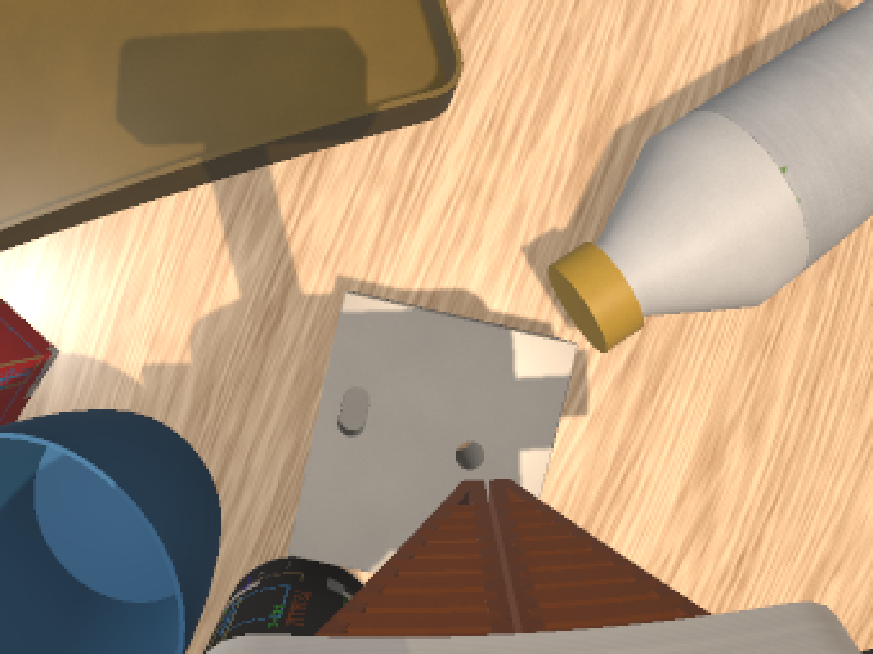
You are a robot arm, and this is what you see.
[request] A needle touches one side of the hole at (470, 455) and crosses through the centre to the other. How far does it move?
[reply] 0.8cm
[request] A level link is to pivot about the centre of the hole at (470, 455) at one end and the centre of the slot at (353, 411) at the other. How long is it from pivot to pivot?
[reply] 3.6cm
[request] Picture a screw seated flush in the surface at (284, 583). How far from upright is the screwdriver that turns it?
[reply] 90 degrees
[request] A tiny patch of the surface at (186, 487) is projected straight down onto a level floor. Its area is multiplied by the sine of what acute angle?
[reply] 5 degrees
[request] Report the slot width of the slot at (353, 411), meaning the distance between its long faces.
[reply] 0.8cm
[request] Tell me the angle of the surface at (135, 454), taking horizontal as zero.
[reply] 87 degrees
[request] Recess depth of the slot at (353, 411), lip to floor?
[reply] 1.0cm
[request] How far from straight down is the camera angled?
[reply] 5 degrees
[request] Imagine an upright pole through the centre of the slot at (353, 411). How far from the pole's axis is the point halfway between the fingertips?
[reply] 2.9cm
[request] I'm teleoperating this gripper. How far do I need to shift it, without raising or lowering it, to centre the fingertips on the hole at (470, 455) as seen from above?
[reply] 1.1cm
